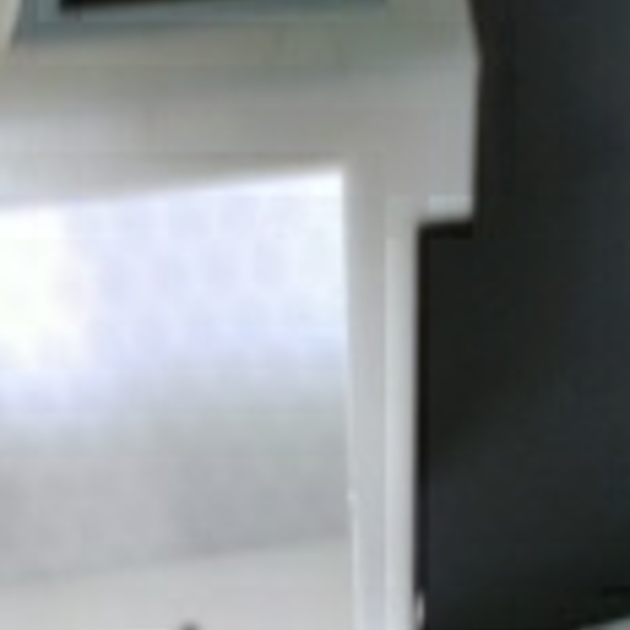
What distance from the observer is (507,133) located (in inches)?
4.35

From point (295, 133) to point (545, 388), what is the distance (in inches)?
3.32

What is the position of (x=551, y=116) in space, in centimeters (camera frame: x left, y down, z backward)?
(-3.1, -1.4, -10.9)

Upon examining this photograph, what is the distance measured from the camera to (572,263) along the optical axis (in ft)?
0.39

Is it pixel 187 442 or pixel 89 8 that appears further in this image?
pixel 187 442

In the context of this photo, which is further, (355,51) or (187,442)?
(187,442)

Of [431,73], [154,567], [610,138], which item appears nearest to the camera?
[431,73]

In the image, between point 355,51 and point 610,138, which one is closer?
point 355,51

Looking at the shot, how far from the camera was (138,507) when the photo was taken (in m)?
0.14

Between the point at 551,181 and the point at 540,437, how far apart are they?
0.03 meters

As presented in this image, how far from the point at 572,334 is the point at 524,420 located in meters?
0.01

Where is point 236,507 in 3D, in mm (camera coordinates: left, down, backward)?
(12, 17, -136)

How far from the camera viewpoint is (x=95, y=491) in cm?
13.3

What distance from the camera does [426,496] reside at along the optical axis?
138mm

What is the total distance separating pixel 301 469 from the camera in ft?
0.44

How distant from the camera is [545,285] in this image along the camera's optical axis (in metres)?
0.12

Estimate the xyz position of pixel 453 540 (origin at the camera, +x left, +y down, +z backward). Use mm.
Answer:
(-23, 21, -143)

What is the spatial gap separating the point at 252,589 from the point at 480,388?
0.04m

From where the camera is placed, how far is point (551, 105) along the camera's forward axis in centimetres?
10.9

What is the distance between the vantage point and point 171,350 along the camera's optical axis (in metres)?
0.12

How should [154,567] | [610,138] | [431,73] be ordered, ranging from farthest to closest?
1. [154,567]
2. [610,138]
3. [431,73]

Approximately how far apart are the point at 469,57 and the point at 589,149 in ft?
0.21
